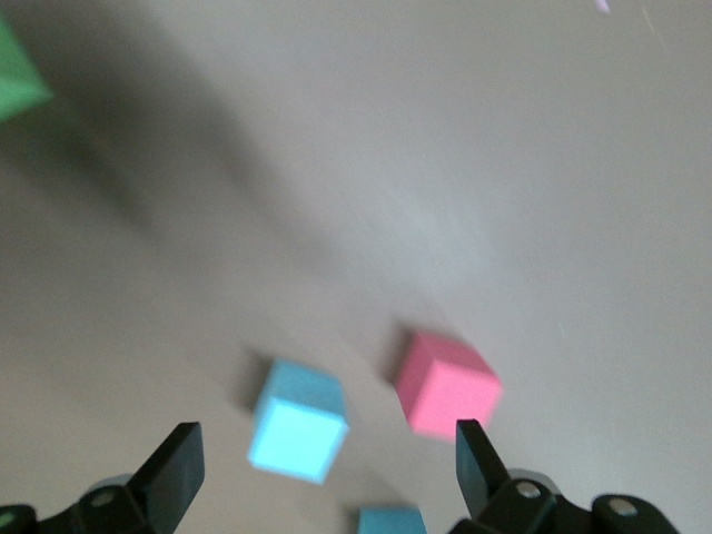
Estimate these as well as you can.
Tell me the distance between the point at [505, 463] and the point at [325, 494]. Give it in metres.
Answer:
About 0.182 m, straight-line.
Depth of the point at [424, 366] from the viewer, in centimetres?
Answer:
35.0 cm from the camera.
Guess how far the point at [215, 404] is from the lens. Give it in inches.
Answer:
Roughly 14.7 in.
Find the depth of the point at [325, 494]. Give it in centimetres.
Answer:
41.3 cm, roughly.
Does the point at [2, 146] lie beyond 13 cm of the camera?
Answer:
yes
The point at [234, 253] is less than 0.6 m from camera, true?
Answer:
yes
